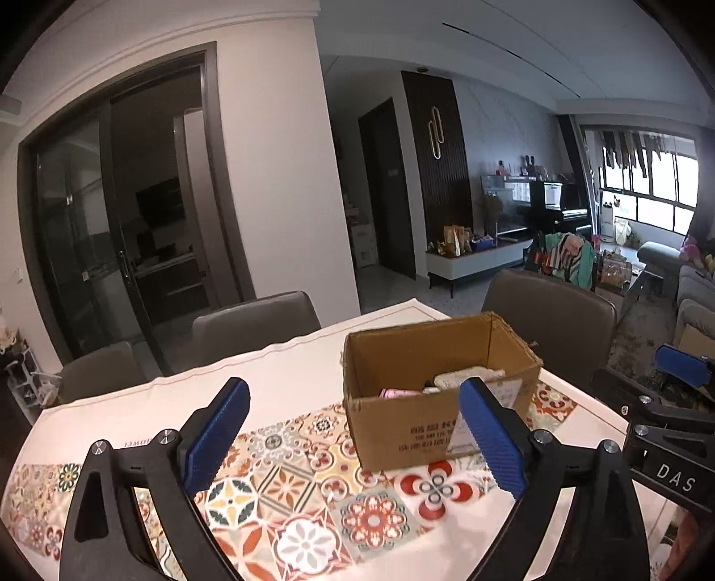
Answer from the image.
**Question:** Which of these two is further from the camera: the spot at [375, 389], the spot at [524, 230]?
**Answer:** The spot at [524, 230]

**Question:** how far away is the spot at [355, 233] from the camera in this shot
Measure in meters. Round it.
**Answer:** 3.7 m

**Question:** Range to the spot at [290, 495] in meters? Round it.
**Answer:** 0.3 m

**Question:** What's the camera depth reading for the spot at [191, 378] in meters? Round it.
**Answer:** 0.6 m

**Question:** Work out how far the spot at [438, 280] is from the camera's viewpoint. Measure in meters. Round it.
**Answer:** 2.8 m

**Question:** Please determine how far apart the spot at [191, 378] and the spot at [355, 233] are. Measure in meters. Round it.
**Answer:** 3.3 m

